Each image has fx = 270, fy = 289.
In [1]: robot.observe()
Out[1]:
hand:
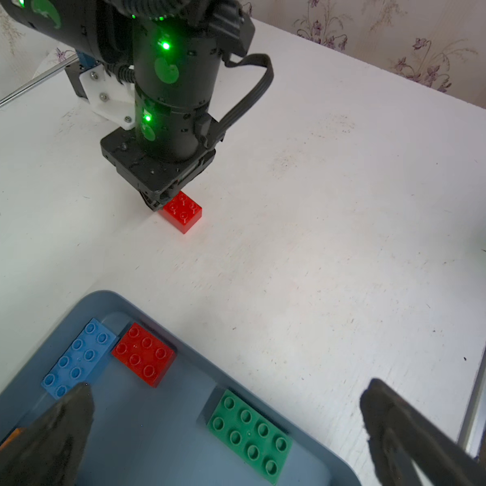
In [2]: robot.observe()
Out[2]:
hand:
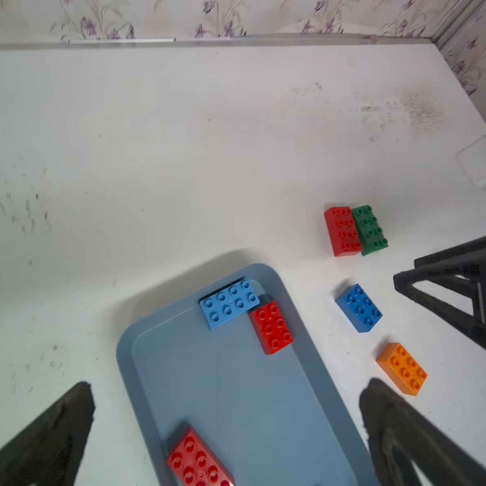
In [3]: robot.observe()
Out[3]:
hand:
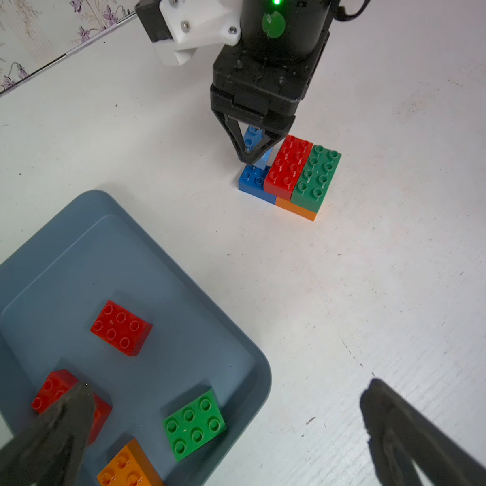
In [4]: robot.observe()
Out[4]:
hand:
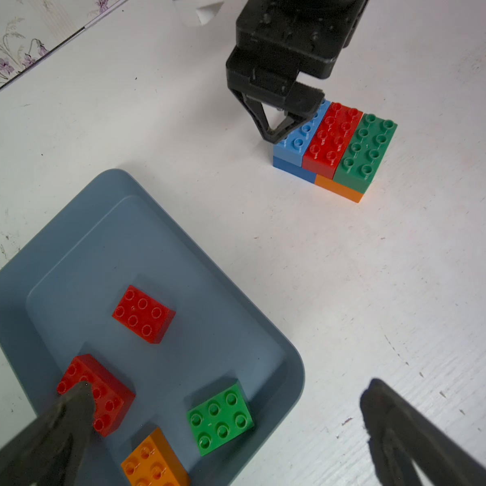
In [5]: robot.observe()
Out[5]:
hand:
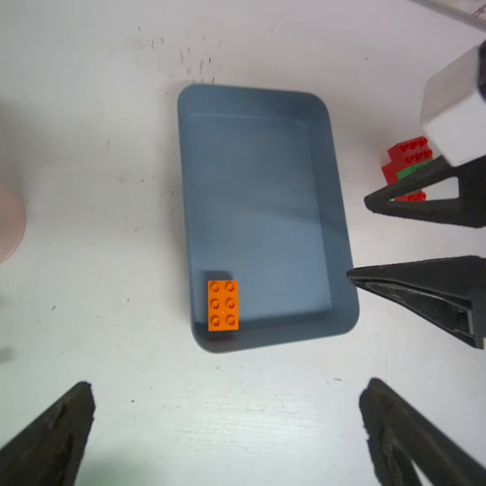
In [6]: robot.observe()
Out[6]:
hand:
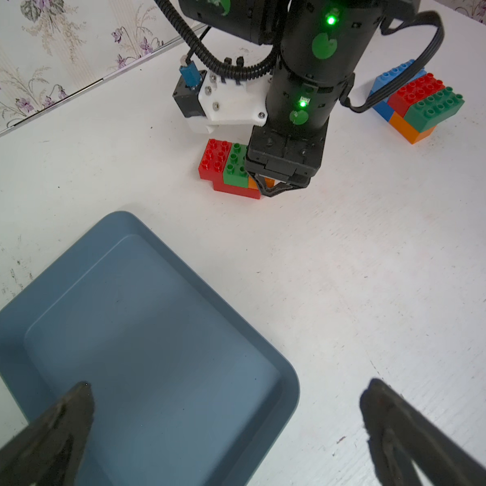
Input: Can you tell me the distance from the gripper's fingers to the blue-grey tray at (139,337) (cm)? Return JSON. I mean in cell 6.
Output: {"value_cm": 23.0}
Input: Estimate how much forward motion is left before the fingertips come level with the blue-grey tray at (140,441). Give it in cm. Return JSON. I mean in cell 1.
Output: {"value_cm": 7.5}
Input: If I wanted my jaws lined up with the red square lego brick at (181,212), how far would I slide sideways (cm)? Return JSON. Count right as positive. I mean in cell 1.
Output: {"right_cm": -5.6}
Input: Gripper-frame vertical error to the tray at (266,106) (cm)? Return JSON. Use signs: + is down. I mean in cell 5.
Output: {"down_cm": -7.3}
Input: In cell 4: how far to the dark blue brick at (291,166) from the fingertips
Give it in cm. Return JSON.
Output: {"value_cm": 23.1}
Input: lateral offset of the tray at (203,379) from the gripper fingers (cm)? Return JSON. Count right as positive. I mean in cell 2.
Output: {"right_cm": -2.9}
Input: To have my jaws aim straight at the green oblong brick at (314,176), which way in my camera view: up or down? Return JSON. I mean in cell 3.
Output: {"value": "up"}
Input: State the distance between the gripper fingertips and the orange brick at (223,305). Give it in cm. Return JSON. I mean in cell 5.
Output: {"value_cm": 18.9}
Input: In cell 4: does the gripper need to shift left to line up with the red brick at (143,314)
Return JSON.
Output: {"value": true}
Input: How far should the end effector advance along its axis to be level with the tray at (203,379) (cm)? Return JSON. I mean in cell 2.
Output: {"value_cm": 14.1}
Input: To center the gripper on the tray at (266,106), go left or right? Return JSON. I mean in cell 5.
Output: {"value": "right"}
